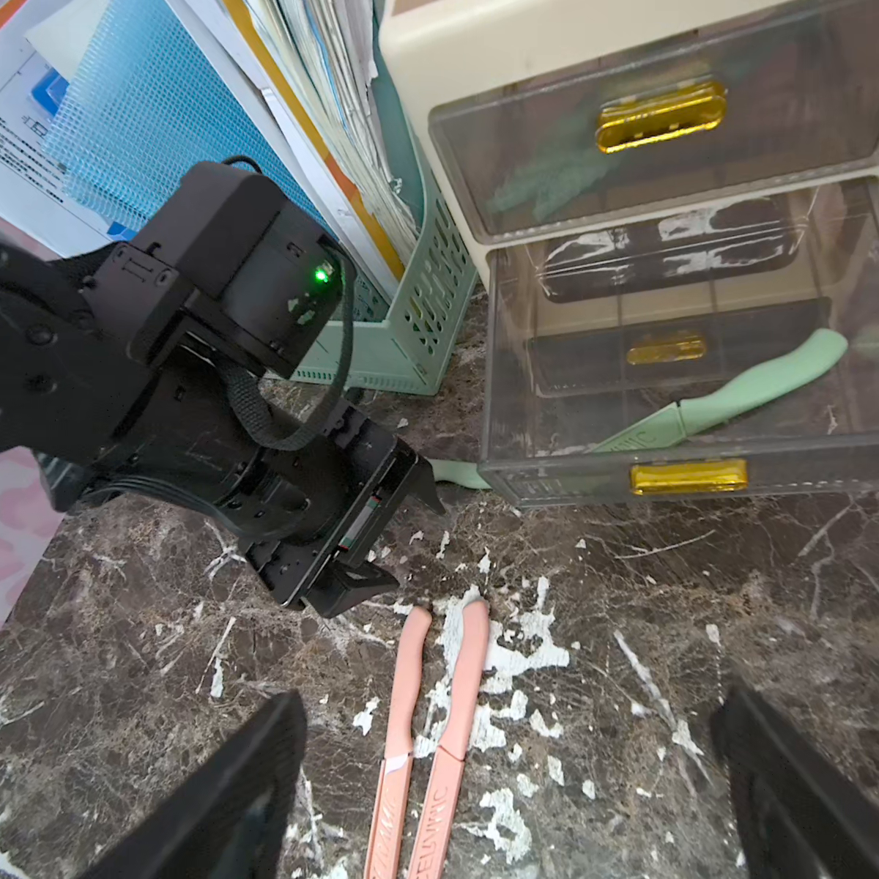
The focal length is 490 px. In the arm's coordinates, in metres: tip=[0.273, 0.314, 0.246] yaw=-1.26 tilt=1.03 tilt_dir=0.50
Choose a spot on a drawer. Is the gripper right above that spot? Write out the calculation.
Drawer: pixel (765, 99)
Spot straight below the gripper: (634, 744)
Offset right in the picture ≈ 0.096 m
Offset up in the picture ≈ 0.202 m
Picture right, in the arm's axes = (cos(yaw), sin(yaw)) = (cos(-1.26), sin(-1.26)) = (0.306, -0.952)
Picture up, in the arm's axes = (-sin(yaw), cos(yaw)) = (0.952, 0.306)
Move = offset right × picture right + offset up × picture up = 0.096 × (0.306, -0.952) + 0.202 × (0.952, 0.306) = (0.222, -0.030) m
Target = tip + move = (0.273, 0.314) + (0.222, -0.030) = (0.495, 0.284) m
Distance to move = √(0.222² + (-0.030)²) = 0.224 m
Lined up (within 0.02 m)? 0.224 ≥ 0.02, so no
